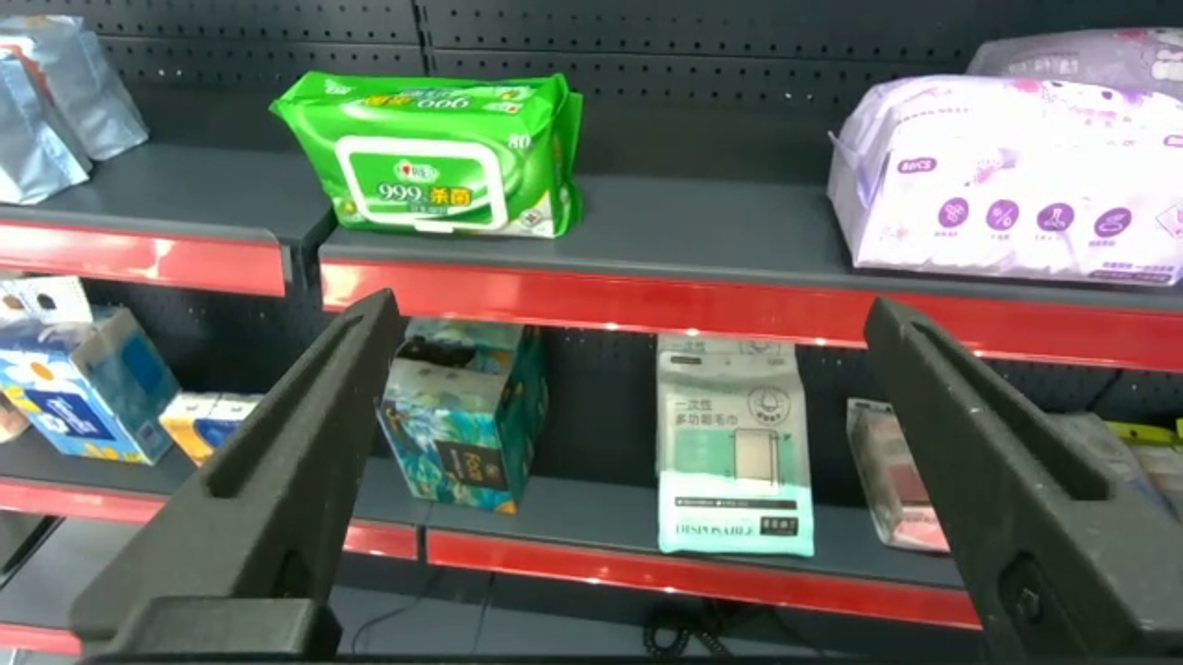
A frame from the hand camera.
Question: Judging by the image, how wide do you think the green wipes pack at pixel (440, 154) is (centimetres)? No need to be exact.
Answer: approx. 11 cm

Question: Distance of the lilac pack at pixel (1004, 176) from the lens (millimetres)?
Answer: approx. 368 mm

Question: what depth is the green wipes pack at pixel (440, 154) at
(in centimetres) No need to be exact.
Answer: approx. 40 cm

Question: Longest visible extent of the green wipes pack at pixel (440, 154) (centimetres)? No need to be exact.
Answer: approx. 18 cm

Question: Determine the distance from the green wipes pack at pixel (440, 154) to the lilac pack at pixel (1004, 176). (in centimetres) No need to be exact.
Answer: approx. 35 cm

